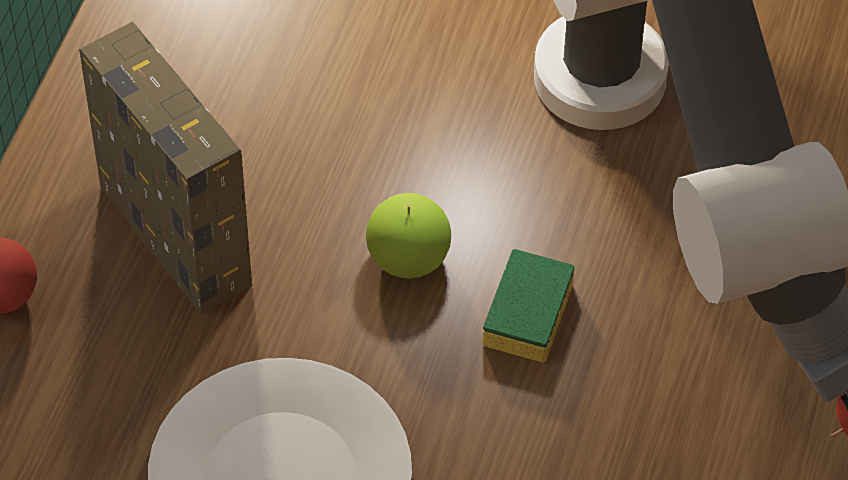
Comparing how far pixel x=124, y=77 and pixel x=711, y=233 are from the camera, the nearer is pixel x=711, y=233.
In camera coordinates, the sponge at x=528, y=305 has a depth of 240 centimetres.
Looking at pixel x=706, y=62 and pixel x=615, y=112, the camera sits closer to pixel x=706, y=62.
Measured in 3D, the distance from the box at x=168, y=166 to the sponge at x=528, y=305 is 35 centimetres.
